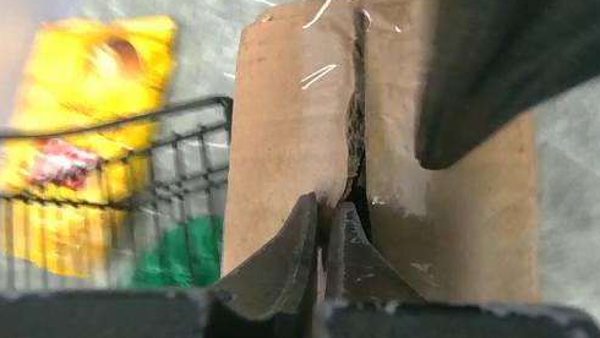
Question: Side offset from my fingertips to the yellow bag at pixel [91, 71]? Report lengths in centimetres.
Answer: 24.3 centimetres to the left

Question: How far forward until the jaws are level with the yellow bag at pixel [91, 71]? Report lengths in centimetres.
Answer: 26.3 centimetres

